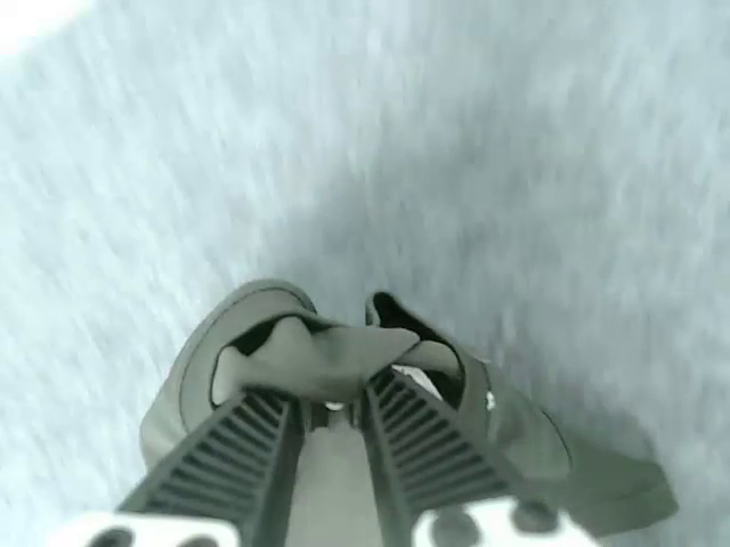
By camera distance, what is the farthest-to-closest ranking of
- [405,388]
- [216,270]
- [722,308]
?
[216,270] → [722,308] → [405,388]

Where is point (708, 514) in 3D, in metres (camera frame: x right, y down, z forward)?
(0.156, 0.108, 0.231)

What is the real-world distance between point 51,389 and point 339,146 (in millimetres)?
215

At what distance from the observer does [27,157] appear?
0.311 metres

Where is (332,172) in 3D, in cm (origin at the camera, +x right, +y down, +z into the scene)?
(-1.6, -5.5, 27.7)

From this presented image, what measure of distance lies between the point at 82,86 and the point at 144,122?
0.157 ft

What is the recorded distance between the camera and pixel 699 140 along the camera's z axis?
0.245m

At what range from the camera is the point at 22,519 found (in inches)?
11.54

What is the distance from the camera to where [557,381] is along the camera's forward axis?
248mm

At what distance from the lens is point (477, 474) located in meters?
0.087

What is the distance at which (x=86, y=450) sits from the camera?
29.0cm

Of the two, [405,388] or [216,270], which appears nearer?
[405,388]

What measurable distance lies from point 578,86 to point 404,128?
0.289 feet

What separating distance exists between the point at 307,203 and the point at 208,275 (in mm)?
68

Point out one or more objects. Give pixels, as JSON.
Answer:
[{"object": "dark grey shirt", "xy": [332, 343]}]

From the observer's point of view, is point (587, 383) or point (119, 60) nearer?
point (587, 383)

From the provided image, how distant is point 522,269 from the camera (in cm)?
25.5

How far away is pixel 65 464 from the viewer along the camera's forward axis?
0.291 metres
